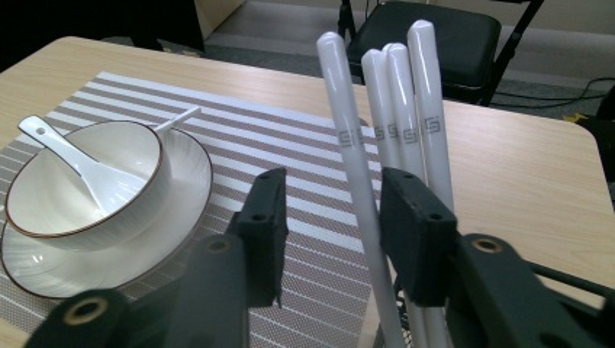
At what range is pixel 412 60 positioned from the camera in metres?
0.102

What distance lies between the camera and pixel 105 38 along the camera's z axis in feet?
5.048

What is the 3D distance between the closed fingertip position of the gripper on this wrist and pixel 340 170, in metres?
0.213

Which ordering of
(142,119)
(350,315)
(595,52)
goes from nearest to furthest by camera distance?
(350,315) → (142,119) → (595,52)

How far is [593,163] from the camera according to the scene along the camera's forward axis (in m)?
0.308

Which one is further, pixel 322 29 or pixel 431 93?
pixel 322 29

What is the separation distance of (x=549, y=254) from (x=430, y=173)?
243mm

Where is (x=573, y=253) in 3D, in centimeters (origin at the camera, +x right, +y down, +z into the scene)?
(21.8, 6.5, 25.5)

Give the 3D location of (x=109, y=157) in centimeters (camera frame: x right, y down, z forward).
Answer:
(-18.0, -1.4, 28.7)

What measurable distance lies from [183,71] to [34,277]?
0.315m

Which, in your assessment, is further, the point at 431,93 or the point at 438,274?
the point at 431,93

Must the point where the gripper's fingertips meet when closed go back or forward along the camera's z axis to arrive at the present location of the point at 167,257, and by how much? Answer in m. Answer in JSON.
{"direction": "forward", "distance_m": 0.133}

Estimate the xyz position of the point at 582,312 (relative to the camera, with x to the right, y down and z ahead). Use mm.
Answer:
(54, 27, 61)

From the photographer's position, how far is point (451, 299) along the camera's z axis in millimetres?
71

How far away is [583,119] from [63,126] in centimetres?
154.1

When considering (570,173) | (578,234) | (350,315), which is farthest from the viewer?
(570,173)

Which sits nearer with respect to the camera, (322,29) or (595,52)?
(595,52)

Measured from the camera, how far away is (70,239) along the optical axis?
0.215 m

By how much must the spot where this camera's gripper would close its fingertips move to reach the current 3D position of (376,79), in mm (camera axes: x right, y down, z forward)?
(16, -40, 0)

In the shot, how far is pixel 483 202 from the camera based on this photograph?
29.0 centimetres

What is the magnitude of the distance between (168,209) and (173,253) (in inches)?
2.77

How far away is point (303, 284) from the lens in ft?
0.830

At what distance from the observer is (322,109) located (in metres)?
0.385

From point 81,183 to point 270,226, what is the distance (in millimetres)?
287

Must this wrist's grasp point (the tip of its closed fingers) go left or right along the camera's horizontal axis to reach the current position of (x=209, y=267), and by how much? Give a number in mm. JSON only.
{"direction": "left", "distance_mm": 28}

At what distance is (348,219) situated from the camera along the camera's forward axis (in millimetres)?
287

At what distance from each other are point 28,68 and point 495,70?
95.4 centimetres
